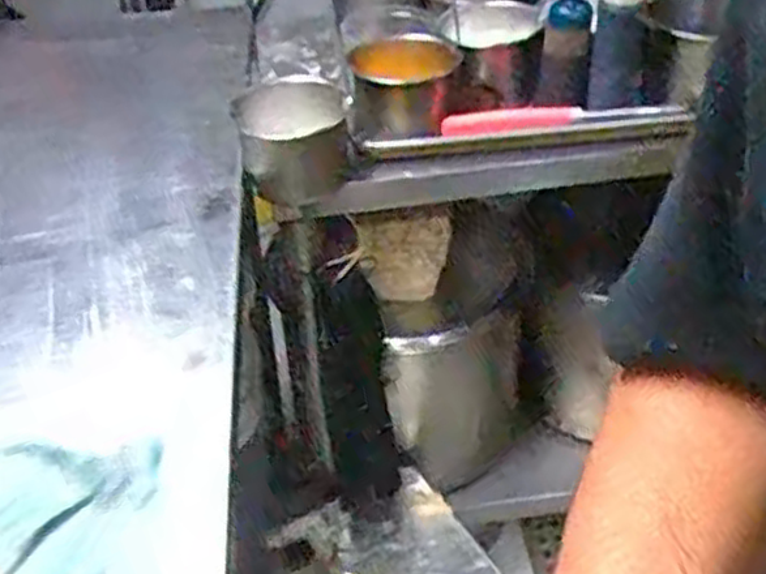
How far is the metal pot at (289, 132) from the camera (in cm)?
94.9
